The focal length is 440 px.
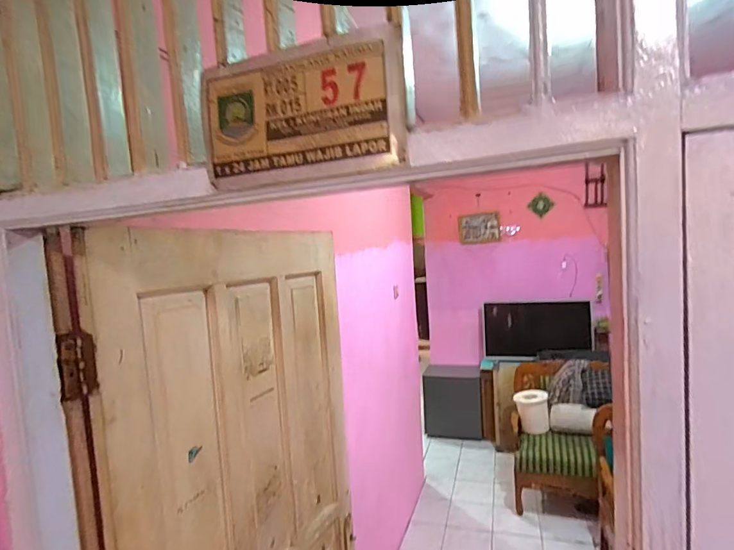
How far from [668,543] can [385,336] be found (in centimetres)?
239.2

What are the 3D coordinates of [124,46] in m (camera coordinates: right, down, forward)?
(-0.304, -0.287, 0.549)

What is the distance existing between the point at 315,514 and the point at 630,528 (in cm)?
113.6

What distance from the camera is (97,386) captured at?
0.771 meters

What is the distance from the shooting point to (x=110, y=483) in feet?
2.536

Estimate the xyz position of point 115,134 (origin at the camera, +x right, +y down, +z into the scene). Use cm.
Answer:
(-33.1, -18.5, 57.6)

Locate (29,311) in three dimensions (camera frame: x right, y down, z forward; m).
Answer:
(-0.515, 0.055, 0.666)

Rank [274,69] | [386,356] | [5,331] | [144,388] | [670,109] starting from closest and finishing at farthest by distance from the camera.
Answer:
[670,109] < [274,69] < [5,331] < [144,388] < [386,356]

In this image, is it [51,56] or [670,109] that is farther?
[51,56]

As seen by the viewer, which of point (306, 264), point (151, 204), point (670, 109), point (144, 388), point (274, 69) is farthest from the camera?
point (306, 264)

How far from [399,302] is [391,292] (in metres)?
0.147

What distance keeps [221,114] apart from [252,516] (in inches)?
38.79

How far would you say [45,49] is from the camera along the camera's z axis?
1.910ft

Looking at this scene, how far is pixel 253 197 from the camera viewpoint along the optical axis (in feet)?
1.633

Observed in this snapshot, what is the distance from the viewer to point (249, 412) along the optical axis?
3.543 ft

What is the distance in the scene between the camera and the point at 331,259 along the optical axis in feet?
4.602

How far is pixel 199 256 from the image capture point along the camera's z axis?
37.35 inches

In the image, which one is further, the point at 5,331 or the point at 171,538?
the point at 171,538

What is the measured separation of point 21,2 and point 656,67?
757mm

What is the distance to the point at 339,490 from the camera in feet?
4.821

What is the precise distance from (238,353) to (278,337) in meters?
0.153

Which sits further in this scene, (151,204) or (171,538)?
(171,538)

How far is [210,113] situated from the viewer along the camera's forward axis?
0.497 m
